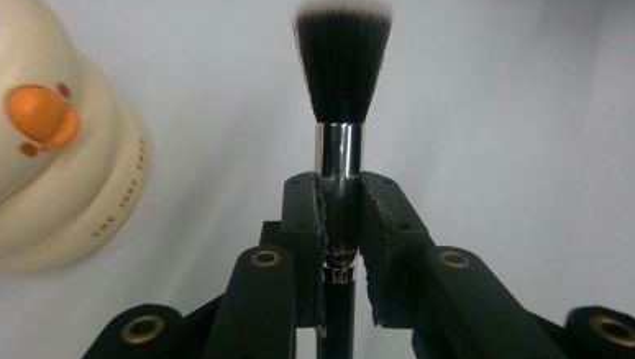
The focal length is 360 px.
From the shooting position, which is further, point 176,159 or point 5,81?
point 176,159

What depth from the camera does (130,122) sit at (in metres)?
0.180

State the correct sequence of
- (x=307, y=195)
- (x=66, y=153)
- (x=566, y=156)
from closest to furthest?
(x=307, y=195) → (x=66, y=153) → (x=566, y=156)

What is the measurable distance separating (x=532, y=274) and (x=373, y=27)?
0.171 m

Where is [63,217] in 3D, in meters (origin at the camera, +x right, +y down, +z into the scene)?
(-0.104, 0.016, 0.142)

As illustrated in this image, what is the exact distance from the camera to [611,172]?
0.215 metres

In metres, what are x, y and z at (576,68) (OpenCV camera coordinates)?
(0.174, -0.075, 0.243)

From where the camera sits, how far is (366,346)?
173mm

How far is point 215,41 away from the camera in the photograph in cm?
23.6

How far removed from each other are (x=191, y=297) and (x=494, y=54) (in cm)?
24.3

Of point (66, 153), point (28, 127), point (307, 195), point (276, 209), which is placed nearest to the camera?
point (307, 195)

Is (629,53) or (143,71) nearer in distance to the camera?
(143,71)

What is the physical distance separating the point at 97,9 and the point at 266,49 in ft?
0.404

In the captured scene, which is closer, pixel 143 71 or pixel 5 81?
pixel 5 81

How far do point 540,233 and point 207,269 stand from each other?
181mm

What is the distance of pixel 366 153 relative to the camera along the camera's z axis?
0.211 metres

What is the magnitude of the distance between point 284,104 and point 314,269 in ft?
0.532

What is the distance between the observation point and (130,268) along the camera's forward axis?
17.9 cm

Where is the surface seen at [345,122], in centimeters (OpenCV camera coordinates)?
(0.7, -1.5, 9.1)

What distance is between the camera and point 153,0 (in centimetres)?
24.7

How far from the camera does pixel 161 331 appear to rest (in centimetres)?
5.4

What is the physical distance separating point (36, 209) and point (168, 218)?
0.218 feet

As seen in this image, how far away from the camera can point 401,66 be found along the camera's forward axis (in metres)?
0.236
